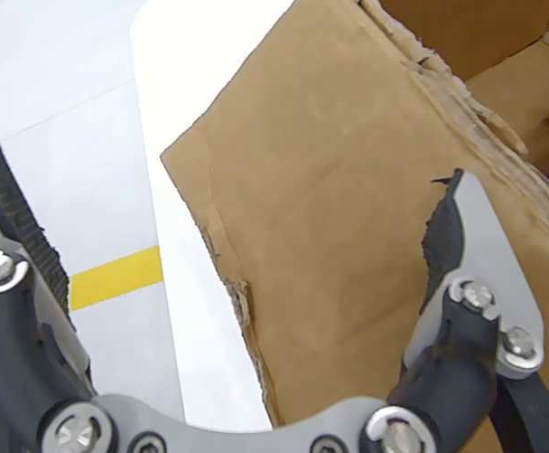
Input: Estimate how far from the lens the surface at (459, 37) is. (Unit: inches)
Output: 10.8 inches.
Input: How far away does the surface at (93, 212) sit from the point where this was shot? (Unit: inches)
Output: 47.6 inches.
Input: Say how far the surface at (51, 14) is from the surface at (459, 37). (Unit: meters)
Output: 1.769 meters.
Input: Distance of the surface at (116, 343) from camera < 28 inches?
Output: No.
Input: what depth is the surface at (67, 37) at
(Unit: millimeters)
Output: 1470 millimeters.
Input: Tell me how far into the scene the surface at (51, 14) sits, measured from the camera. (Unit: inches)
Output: 60.6 inches.
